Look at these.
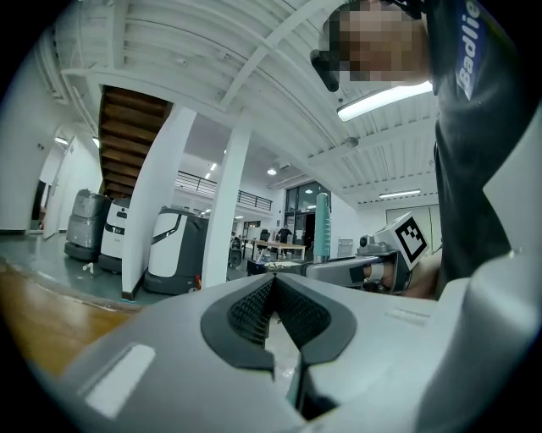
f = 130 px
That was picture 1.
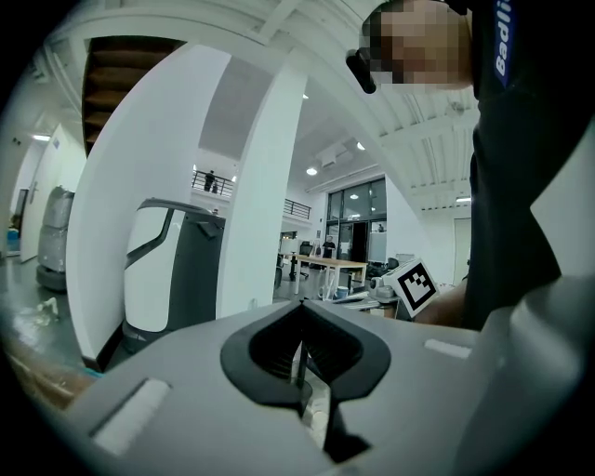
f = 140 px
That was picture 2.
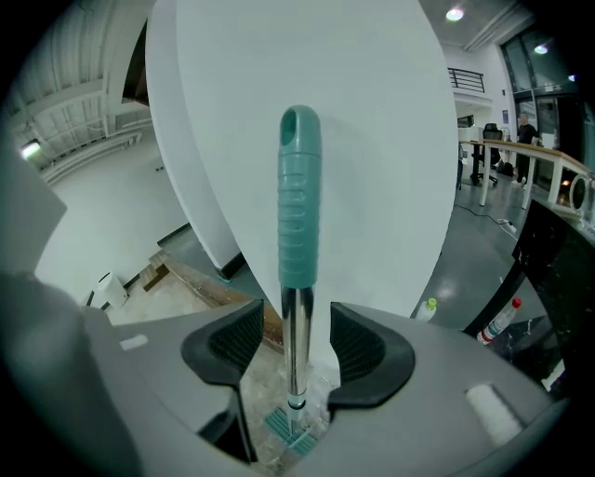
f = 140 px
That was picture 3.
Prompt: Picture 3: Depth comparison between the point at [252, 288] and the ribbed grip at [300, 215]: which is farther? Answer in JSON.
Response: {"answer": "point at [252, 288]"}

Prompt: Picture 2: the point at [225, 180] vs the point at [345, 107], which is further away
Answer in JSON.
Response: {"answer": "point at [225, 180]"}

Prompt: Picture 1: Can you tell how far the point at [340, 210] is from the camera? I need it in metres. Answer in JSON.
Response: {"answer_m": 5.36}

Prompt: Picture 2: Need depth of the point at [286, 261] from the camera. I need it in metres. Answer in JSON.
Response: {"answer_m": 5.09}

